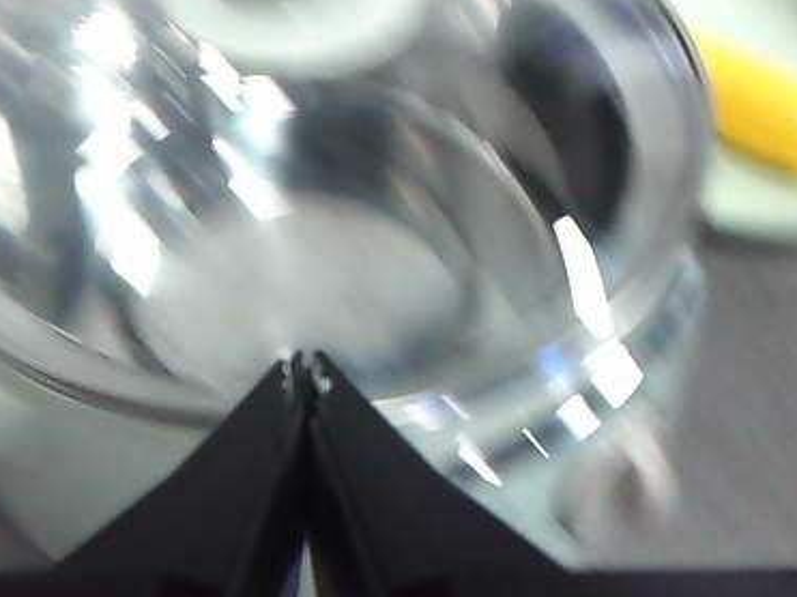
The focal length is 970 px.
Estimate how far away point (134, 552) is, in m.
0.082
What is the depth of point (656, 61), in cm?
27.9
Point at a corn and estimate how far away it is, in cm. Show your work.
Pixel: (776, 117)
Endpoints: (754, 156), (796, 73)
Span in the image = sqrt((796 - 754)^2 + (156 - 73)^2) = 93 px
Physical span: about 4.2 cm
Depth = focal length * physical span / span in the image = 970 * 4.2 / 93 = 43.8 cm
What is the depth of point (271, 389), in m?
0.117
